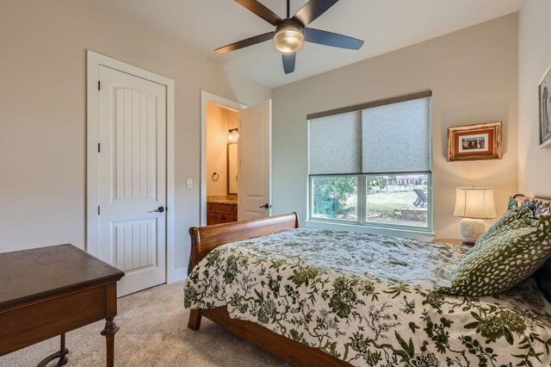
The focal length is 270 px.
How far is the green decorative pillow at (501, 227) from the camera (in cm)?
147.3
